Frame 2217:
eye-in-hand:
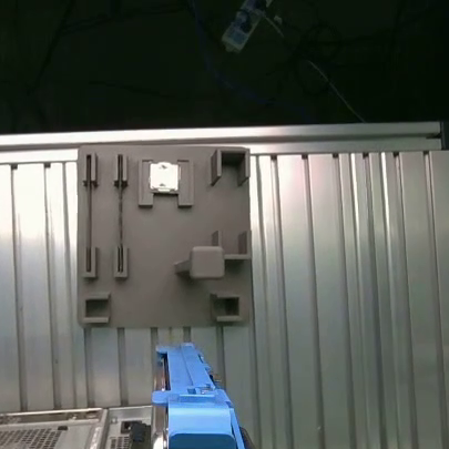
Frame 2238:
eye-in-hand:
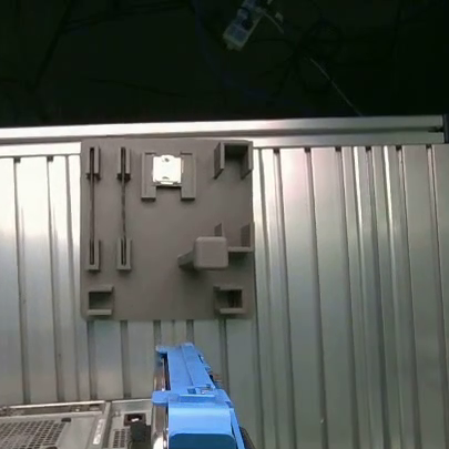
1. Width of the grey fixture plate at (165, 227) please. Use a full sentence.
Measured across, the grey fixture plate at (165, 227) comes to 201 mm.
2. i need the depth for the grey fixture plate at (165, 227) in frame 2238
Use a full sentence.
From the look of it, the grey fixture plate at (165, 227) in frame 2238 is 527 mm from the camera.
